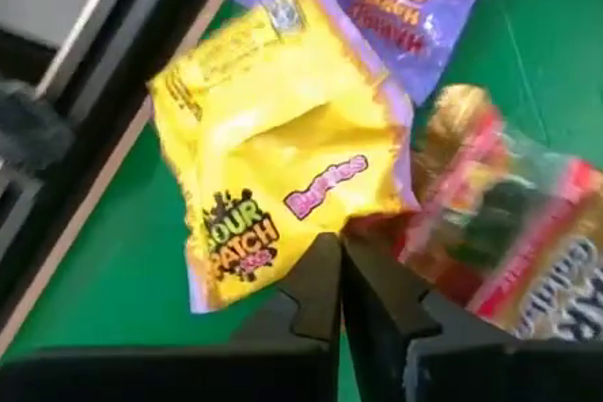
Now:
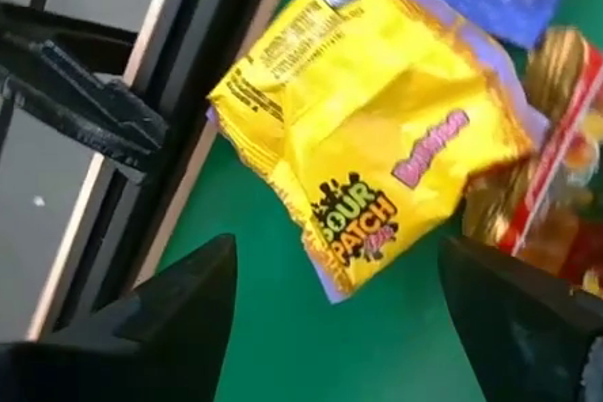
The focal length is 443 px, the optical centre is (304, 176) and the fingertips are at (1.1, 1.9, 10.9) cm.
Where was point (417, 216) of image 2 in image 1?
[296, 247]
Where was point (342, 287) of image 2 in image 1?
[210, 299]
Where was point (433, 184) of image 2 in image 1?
[320, 220]
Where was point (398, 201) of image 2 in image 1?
[282, 229]
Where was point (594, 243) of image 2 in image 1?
[457, 282]
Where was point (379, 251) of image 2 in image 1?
[253, 274]
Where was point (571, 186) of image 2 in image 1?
[449, 226]
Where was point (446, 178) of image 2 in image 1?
[332, 217]
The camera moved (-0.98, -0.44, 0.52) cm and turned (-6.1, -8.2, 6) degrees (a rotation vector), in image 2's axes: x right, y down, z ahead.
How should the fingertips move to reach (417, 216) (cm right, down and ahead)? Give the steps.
Same point in image 1: (296, 247)
Lens distortion: small
Without the rotation = (296, 247) rotated by (6.1, 8.2, -6) degrees = (364, 197)
Disparity in x = 364 − 417 = -53 px
Pixels from centre = 364 − 304 = 60 px
Depth = (focal length × move right − pixels from centre × move ahead) / disparity = (443 × (-0.98) − 60 × 0.52) / (-53) = (-434.14 − 31.2) / (-53) = -465.34 / (-53) = 8.8 cm
Right of the camera = (x − centre x) × depth / focal length = (417 − 304) × 8.8 / 443 = 2.2 cm
Down from the camera = (y − centre y) × depth / focal length = (216 − 176) × 8.8 / 443 = 0.8 cm
Offset = (right, down, depth) − fingertips = (2.2, 0.8, 8.8) − (1.1, 1.9, 10.9) = (1.1, -1.1, -2.1) cm
If I closed now, would that point be between the fingertips? maybe
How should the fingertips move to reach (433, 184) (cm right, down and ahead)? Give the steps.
Same point in image 1: (320, 220)
Lens distortion: small
Without the rotation = (320, 220) rotated by (6.1, 8.2, -6) degrees = (386, 168)
Disparity in x = 386 − 433 = -47 px
Pixels from centre = 386 − 304 = 82 px
Depth = (focal length × move right − pixels from centre × move ahead) / disparity = (443 × (-0.98) − 82 × 0.52) / (-47) = (-434.14 − 42.64) / (-47) = -476.78 / (-47) = 10.1 cm
Right of the camera = (x − centre x) × depth / focal length = (433 − 304) × 10.1 / 443 = 2.9 cm
Down from the camera = (y − centre y) × depth / focal length = (184 − 176) × 10.1 / 443 = 0.2 cm
Offset = (right, down, depth) − fingertips = (2.9, 0.2, 10.1) − (1.1, 1.9, 10.9) = (1.8, -1.7, -0.8) cm
If I closed now, would that point be between the fingertips? no
